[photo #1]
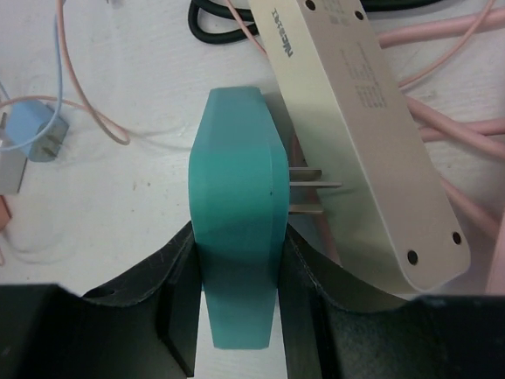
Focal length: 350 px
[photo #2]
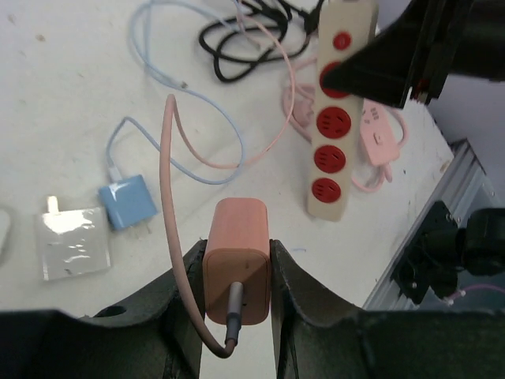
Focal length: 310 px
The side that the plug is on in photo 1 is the left.
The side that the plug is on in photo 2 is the left.
